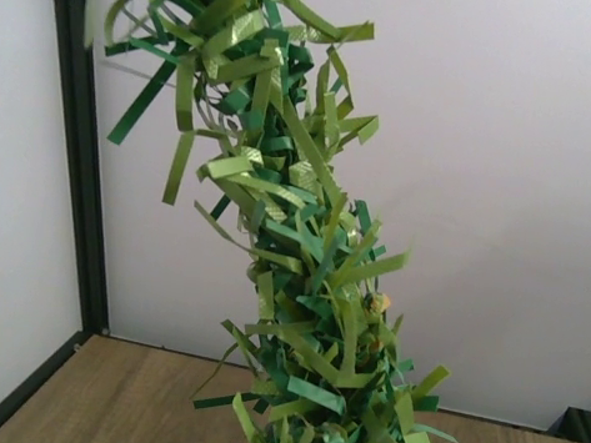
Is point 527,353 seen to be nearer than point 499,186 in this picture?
No

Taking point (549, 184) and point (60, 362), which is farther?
point (60, 362)

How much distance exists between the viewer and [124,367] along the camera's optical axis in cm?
67.6

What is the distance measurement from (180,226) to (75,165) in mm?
158

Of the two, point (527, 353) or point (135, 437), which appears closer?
point (135, 437)

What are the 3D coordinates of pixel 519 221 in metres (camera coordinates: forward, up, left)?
(0.590, 0.000, -0.278)

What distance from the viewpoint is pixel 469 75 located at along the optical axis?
0.541 meters

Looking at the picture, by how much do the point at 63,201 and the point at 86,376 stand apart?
0.235 m

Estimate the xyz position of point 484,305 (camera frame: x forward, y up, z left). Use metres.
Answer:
(0.642, -0.113, -0.256)

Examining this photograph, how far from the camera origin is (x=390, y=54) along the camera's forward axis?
552 mm

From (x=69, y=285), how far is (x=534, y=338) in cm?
66.5

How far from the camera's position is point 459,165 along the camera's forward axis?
582mm

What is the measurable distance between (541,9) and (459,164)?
183 millimetres

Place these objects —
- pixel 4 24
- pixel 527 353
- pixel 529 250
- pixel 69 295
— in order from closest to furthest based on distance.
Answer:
pixel 4 24, pixel 529 250, pixel 527 353, pixel 69 295

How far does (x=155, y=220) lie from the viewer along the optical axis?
71.7 centimetres

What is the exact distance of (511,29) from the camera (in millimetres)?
513

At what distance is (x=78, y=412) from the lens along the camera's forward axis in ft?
1.955

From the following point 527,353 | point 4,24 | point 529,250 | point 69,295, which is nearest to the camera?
point 4,24

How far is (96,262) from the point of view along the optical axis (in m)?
0.744

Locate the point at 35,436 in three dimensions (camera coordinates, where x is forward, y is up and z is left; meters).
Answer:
(0.561, -0.244, 0.294)

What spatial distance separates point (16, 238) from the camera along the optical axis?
1.986ft

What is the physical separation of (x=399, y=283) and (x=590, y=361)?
287 mm

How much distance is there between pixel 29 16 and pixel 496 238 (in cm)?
60.2
